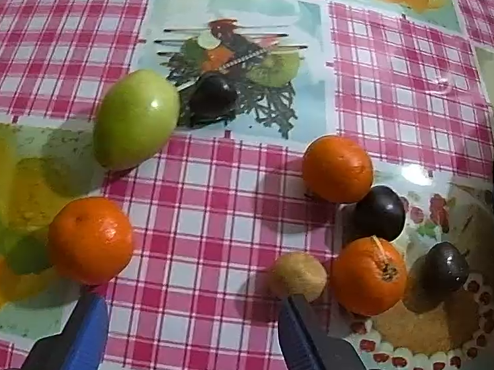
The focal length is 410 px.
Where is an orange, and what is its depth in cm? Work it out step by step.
Pixel: (91, 237)
Endpoints: (48, 240), (133, 240)
Size in the image = 133 − 48 = 85 px
Actual size ≈ 3.7 cm
Distance from the camera = focal length × actual size ÷ size in the image = 410 × 3.7 ÷ 85 = 17.8 cm
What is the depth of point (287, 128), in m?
0.221
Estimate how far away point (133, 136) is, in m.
0.186
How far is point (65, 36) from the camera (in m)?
0.245
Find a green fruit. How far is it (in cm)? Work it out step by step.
Pixel: (135, 121)
Endpoints: (102, 164), (164, 78)
Size in the image = √((164 − 102)² + (164 − 78)²) = 106 px
Actual size ≈ 5.2 cm
Distance from the camera = focal length × actual size ÷ size in the image = 410 × 5.2 ÷ 106 = 20.1 cm
